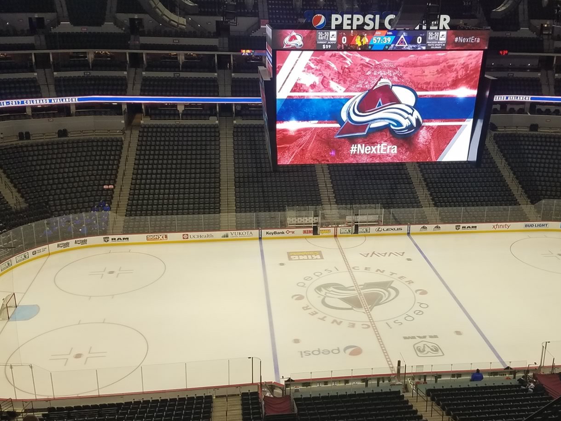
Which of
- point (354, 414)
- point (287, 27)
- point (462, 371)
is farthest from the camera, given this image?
point (287, 27)

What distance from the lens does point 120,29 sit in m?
36.0

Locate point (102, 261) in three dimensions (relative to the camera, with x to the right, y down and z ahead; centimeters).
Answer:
(-726, 208, 2544)

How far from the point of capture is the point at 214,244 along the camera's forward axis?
27.6 m

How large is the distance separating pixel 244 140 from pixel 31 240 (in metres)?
12.5

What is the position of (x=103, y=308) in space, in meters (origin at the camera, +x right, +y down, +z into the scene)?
(-6.03, 3.34, 21.40)

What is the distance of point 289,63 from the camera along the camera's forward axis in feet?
68.6

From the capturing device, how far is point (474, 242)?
27340mm

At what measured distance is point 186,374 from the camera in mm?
16803

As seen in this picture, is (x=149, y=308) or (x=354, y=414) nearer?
(x=354, y=414)

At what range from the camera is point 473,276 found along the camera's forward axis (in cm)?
2375

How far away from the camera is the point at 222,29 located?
36.4 m

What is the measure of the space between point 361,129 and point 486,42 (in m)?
5.45

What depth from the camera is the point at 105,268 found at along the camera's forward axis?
2476cm

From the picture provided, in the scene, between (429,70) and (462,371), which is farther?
(429,70)

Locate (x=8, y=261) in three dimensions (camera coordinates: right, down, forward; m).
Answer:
(-10.57, 1.96, 24.57)

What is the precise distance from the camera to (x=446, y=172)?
3152cm

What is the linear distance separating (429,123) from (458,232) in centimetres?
803

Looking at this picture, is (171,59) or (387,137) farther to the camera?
(171,59)

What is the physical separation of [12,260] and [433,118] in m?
17.4

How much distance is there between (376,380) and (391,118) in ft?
32.9

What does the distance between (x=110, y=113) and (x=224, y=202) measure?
9.60 meters

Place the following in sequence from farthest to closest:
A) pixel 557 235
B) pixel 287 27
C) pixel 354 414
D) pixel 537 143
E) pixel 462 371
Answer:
1. pixel 537 143
2. pixel 557 235
3. pixel 287 27
4. pixel 462 371
5. pixel 354 414
